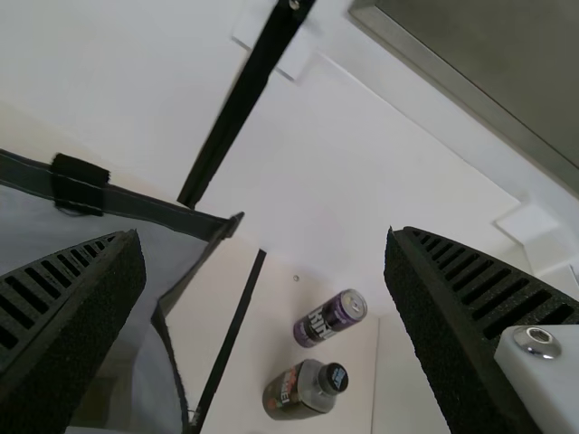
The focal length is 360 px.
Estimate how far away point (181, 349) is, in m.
0.55
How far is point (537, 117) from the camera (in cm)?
60.5
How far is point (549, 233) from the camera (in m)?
0.54
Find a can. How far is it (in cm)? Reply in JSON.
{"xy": [329, 319], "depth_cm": 59.7}
